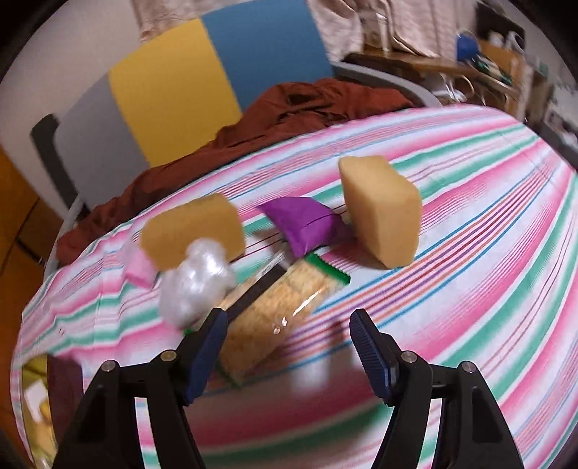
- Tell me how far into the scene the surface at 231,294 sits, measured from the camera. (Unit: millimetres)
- 147 millimetres
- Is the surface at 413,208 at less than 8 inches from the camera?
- yes
